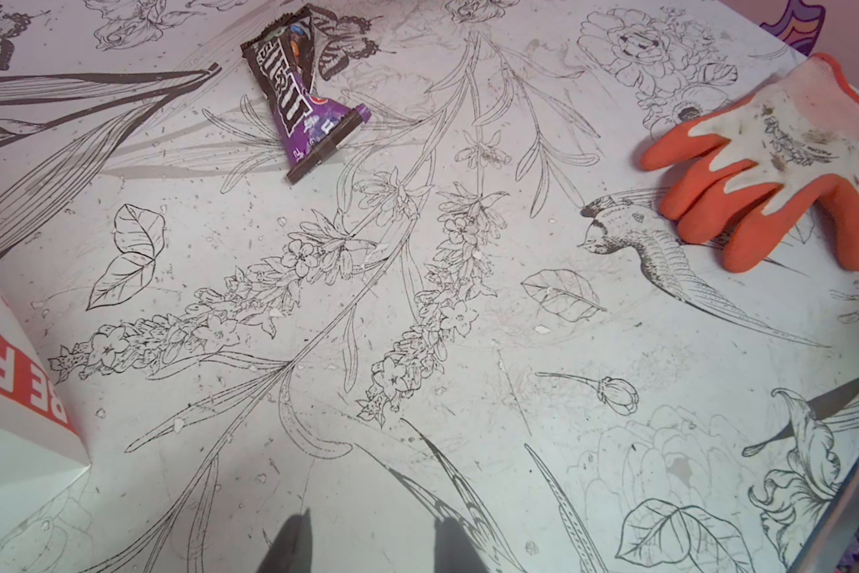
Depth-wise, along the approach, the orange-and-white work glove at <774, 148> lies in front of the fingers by 26 cm.
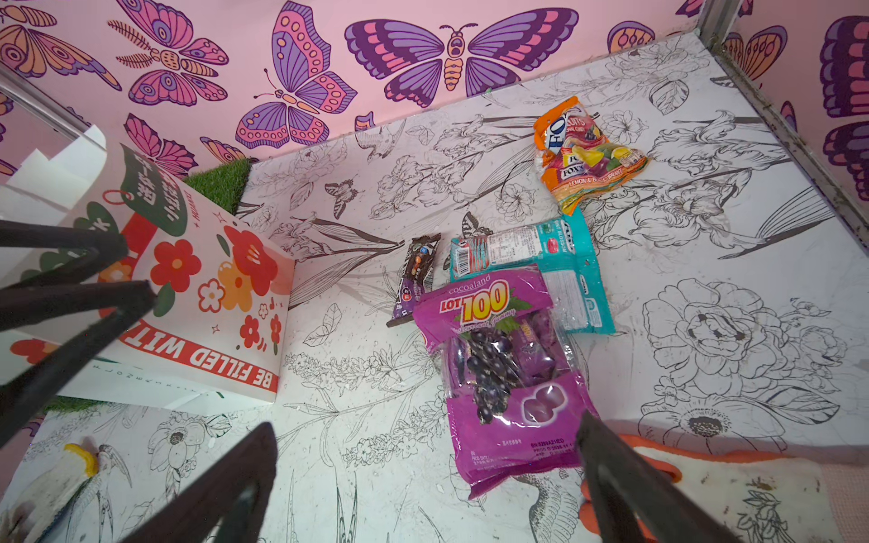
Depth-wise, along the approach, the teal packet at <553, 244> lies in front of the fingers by 25 cm.
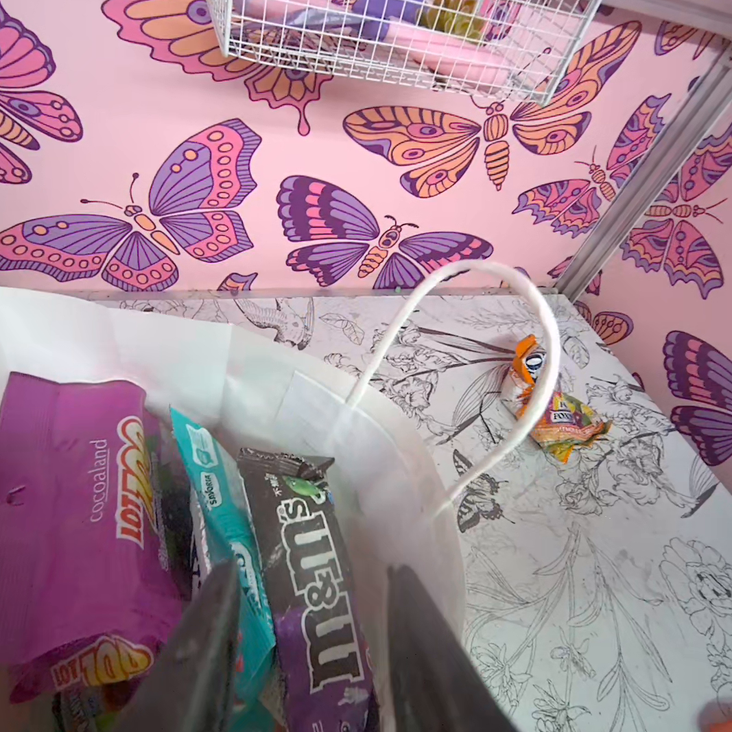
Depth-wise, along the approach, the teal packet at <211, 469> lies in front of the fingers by 12 cm.
